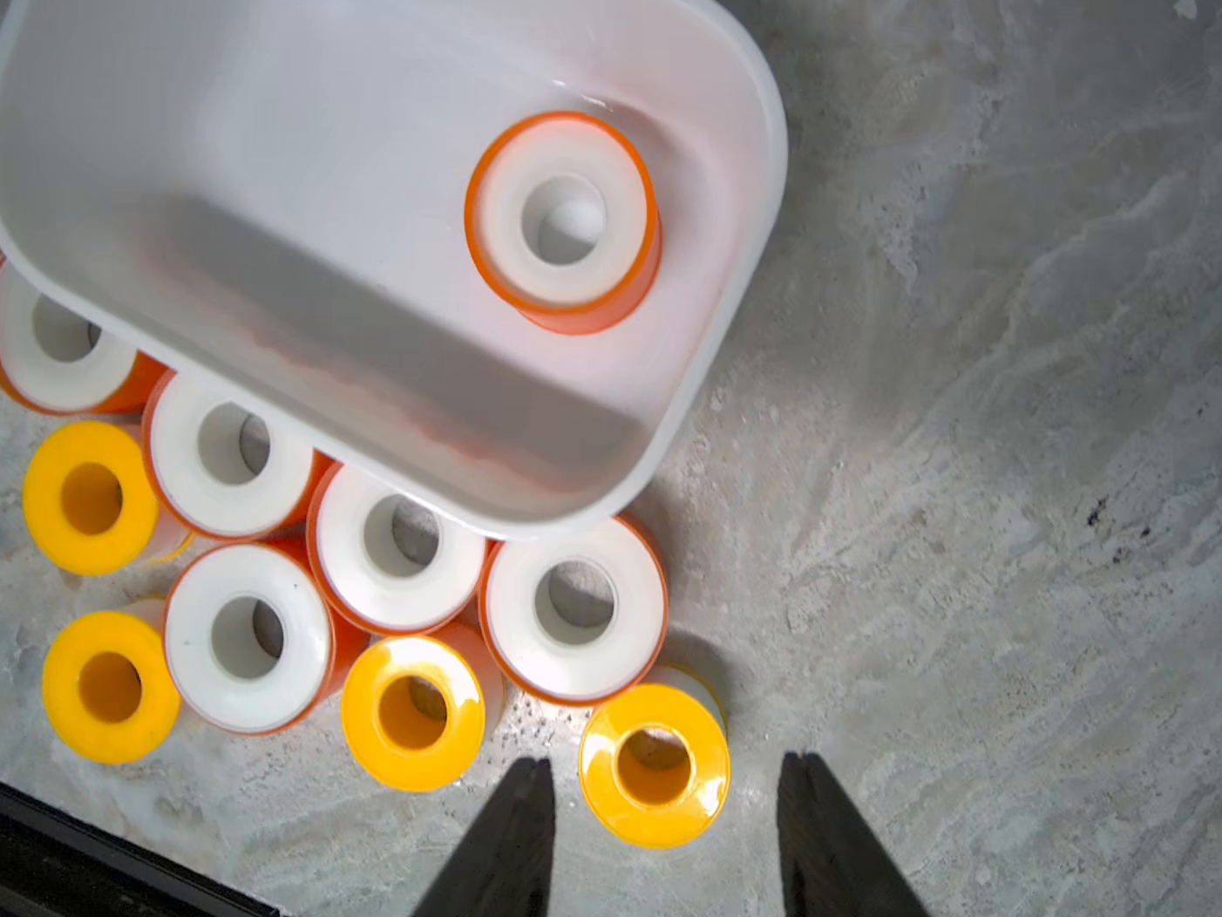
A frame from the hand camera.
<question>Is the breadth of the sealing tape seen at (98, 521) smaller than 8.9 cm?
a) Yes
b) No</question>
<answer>a)</answer>
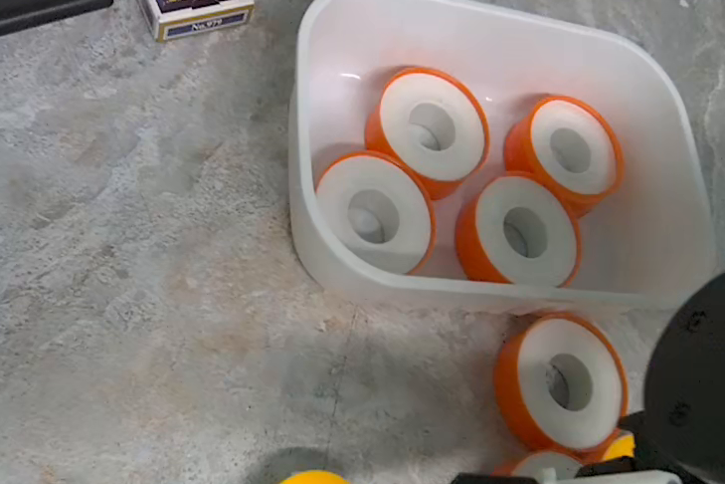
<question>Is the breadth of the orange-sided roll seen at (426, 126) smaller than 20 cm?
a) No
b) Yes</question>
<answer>b)</answer>
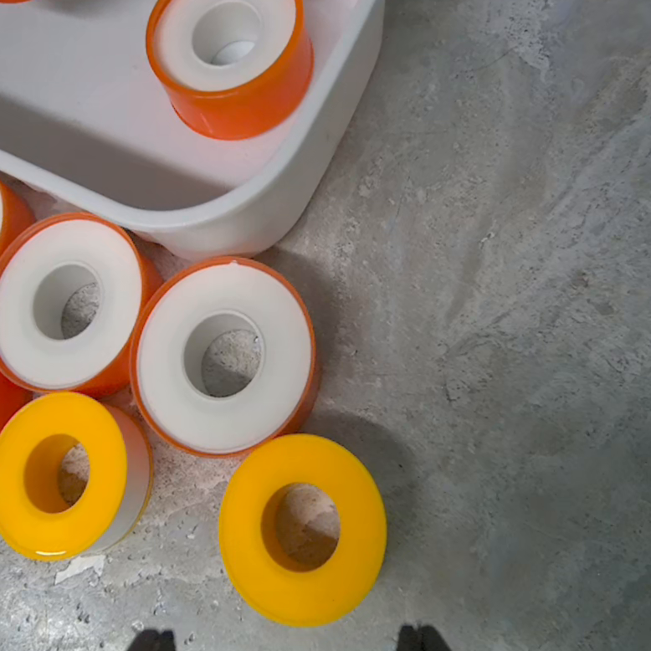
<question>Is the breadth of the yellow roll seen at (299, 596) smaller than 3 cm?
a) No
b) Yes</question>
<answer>a)</answer>
